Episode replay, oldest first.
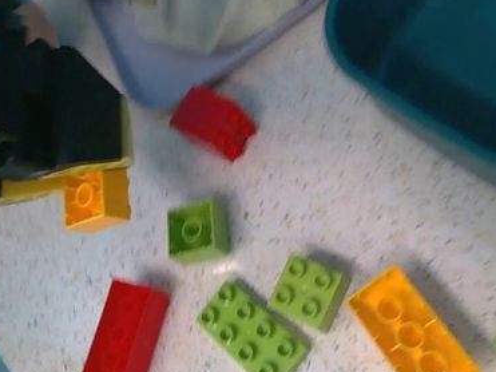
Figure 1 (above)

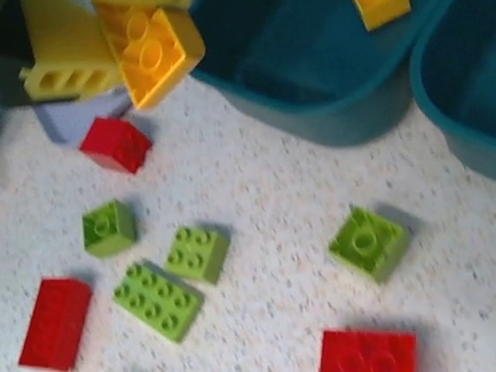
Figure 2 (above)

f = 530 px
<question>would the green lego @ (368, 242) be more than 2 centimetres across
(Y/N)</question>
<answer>Y</answer>
